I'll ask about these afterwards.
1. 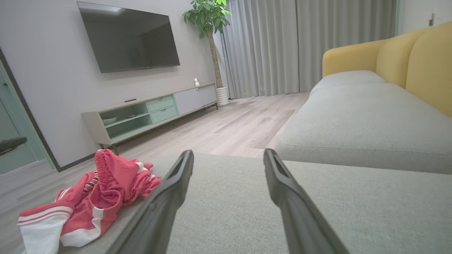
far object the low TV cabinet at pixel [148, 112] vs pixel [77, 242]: low TV cabinet at pixel [148, 112]
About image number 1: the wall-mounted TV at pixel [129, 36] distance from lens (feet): 7.1
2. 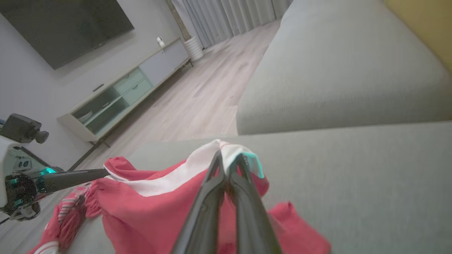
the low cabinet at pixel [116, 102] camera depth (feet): 6.8
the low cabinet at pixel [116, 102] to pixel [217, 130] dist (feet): 5.2
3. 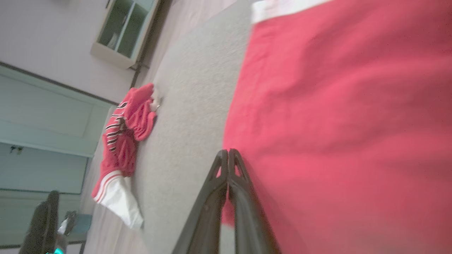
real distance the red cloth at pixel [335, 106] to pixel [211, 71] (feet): 0.7
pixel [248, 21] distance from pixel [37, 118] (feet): 9.8
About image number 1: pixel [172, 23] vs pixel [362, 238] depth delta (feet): 8.6
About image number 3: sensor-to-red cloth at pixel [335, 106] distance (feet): 0.3
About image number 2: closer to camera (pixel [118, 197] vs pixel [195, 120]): pixel [118, 197]
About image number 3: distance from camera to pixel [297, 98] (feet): 0.3
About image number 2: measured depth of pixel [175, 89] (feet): 8.1
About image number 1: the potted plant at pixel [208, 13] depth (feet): 9.9
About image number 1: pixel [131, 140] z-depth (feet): 7.8
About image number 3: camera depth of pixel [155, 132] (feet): 1.1
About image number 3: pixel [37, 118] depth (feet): 6.7
